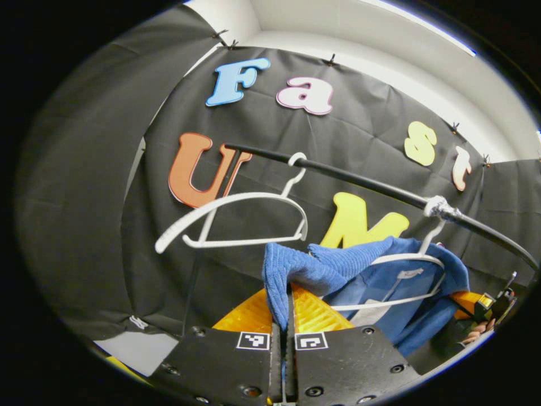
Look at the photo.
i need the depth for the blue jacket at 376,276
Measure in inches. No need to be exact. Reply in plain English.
6 in.
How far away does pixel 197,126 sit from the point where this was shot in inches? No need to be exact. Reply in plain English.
About 24 in from the camera.
